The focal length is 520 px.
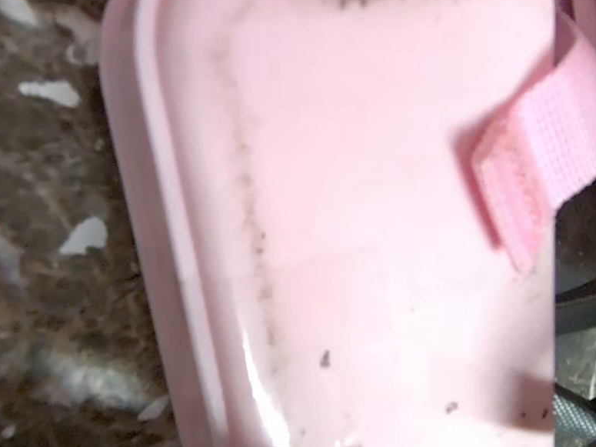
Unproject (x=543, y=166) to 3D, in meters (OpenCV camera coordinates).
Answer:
(0.050, -0.011, 0.109)

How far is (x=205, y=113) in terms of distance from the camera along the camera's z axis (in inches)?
2.96

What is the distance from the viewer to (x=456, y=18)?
0.311ft

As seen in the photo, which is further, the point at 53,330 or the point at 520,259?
the point at 520,259

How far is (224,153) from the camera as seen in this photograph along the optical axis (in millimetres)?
77

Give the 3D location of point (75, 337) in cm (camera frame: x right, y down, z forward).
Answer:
(-4.0, 1.9, 9.0)

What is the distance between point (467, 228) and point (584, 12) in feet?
0.337

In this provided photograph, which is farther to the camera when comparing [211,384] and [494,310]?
[494,310]

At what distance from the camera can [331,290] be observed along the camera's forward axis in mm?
88

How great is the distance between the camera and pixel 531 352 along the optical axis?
0.390 ft

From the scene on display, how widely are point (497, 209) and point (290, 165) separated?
47mm

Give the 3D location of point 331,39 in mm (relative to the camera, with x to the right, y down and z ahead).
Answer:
(5, -27, 83)

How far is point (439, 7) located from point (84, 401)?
0.300 feet

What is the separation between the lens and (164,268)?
83mm

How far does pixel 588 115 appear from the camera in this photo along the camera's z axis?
11.3 centimetres

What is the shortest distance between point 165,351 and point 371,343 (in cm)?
3.8

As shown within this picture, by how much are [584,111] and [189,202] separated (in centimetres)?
8.6

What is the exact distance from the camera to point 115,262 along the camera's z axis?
0.093 m

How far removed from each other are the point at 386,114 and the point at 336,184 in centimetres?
1.5

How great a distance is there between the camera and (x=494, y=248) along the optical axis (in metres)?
0.107

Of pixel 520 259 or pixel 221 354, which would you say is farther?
pixel 520 259
